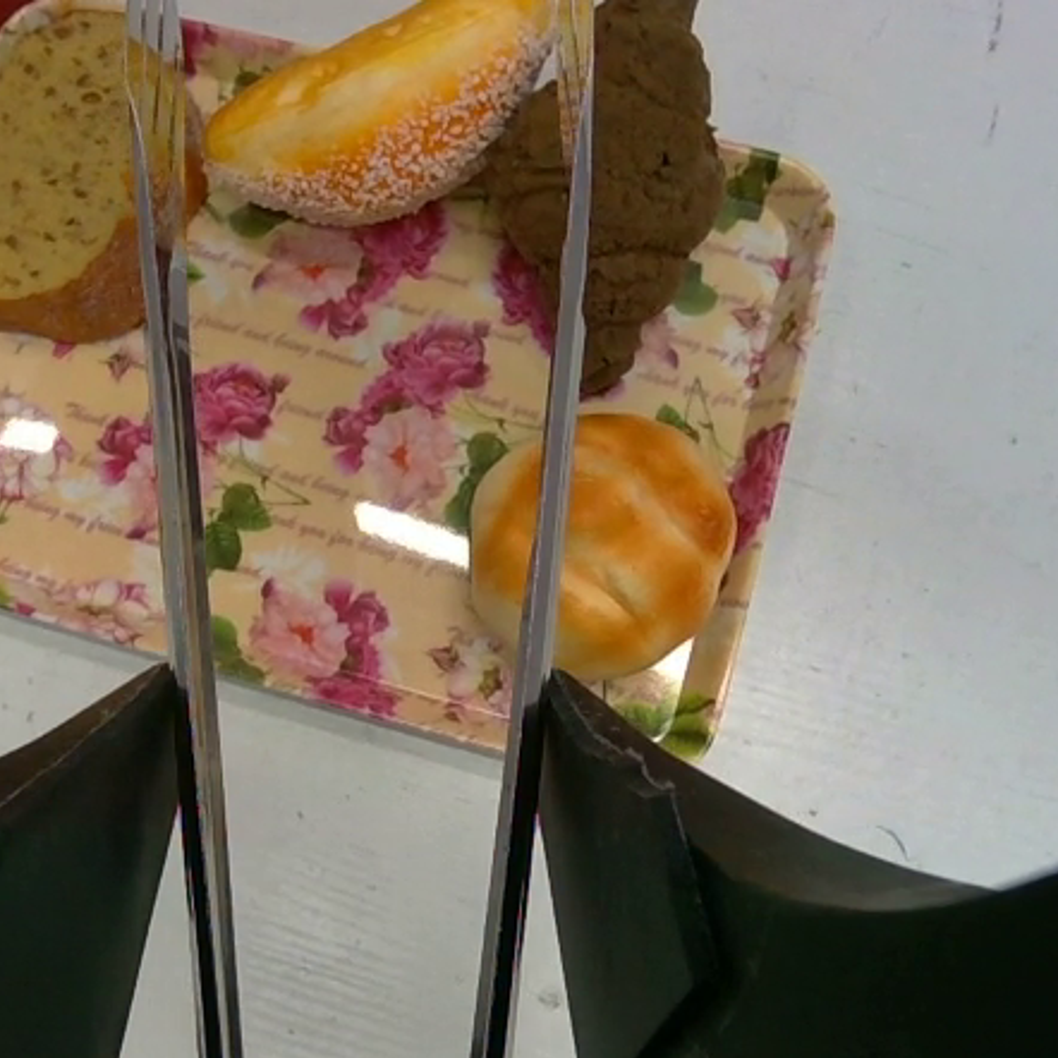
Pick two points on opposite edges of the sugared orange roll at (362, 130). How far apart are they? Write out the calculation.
Real span ≈ 10.8 cm
Opposite edges: (229, 191), (556, 43)
Apparent span = √((556 - 229)² + (191 - 43)²) = 359 px
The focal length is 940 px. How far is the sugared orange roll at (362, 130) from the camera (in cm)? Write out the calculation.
Distance = focal length · real span / apparent span = 940 · 10.8 / 359 = 28.3 cm
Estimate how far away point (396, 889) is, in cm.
29.7
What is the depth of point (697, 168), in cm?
27.8
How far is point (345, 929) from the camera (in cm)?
29.6
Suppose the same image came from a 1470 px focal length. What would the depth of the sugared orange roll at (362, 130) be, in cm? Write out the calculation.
Distance = focal length · real span / apparent span = 1470 · 10.8 / 359 = 44.2 cm
